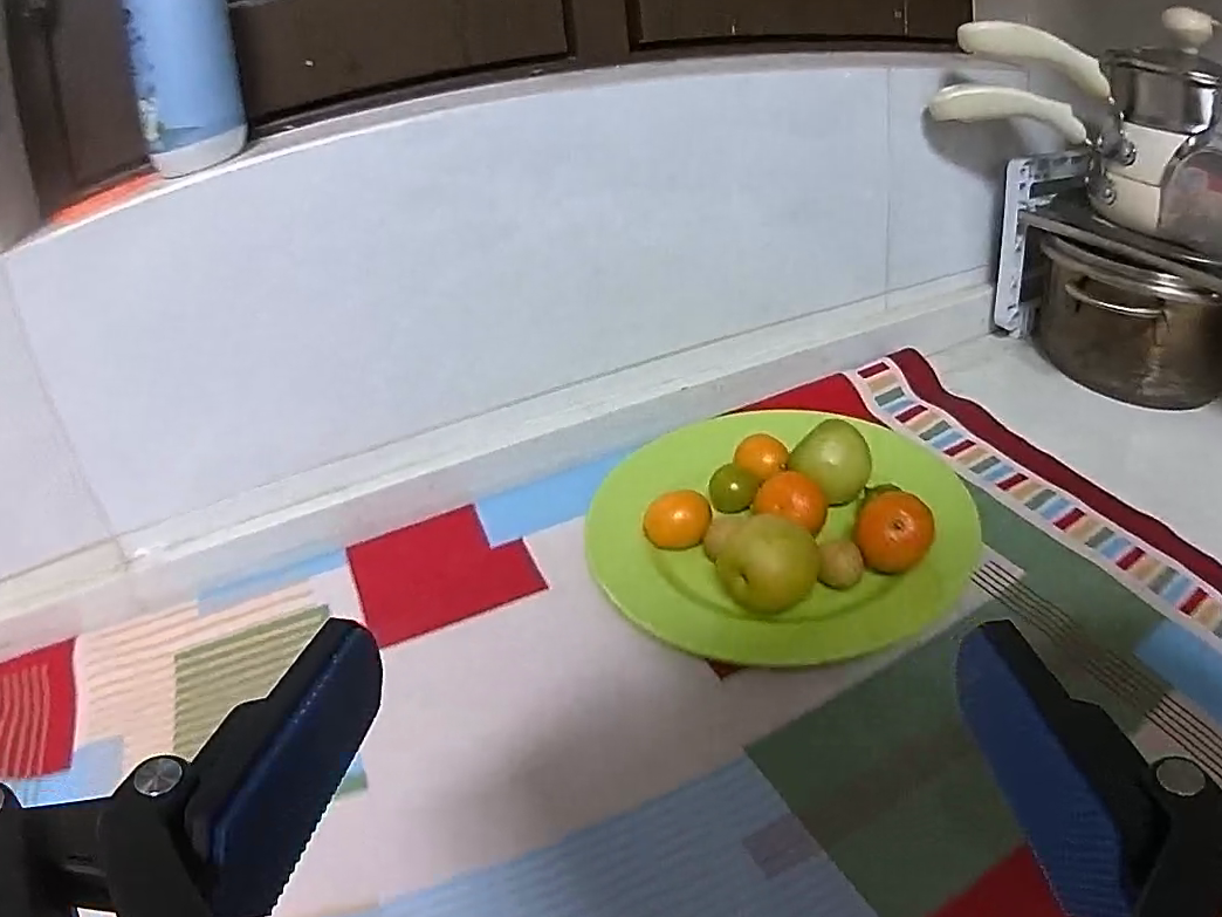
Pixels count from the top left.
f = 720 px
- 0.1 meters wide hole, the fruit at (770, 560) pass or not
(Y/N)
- Y
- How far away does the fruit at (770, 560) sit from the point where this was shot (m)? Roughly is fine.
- 0.33 meters
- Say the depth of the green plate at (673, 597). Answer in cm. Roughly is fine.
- 36 centimeters
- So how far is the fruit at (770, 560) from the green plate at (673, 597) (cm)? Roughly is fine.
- 6 centimeters
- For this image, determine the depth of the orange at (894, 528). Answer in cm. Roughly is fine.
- 35 centimeters
